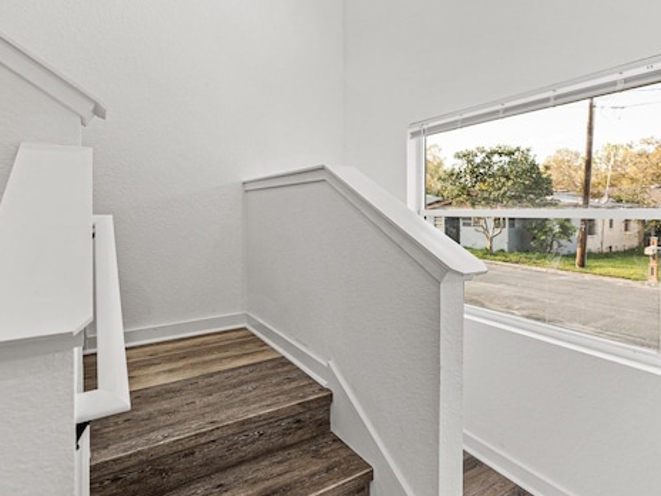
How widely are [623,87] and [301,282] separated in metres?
1.53

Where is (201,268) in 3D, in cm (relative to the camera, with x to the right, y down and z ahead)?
(-79, 12, 227)

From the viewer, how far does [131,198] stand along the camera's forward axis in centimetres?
202

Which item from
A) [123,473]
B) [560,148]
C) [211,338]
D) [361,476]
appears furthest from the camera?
[211,338]

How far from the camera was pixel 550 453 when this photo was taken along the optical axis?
1.84 m

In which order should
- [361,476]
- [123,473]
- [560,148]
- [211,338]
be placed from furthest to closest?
[211,338], [560,148], [361,476], [123,473]

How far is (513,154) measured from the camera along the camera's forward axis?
6.51 feet

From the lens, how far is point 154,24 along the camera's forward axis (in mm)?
1999

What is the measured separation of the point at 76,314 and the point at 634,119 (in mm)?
1983

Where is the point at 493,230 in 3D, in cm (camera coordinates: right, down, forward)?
(84, -10, 212)

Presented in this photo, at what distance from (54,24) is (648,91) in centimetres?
267

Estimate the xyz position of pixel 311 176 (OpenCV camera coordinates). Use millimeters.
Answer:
(-93, -320, 1669)

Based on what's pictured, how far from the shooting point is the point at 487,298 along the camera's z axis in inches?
84.9

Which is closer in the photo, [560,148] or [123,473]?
[123,473]

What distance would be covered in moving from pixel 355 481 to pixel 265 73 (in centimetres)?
224

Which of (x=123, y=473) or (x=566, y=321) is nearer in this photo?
(x=123, y=473)

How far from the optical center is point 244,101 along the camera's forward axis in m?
2.33

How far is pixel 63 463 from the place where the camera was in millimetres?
503

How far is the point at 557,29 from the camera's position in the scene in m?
1.67

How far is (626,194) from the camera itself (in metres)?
1.65

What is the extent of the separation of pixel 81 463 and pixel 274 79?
2.27m

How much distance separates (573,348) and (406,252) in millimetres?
989

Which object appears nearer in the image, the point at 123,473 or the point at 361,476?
the point at 123,473
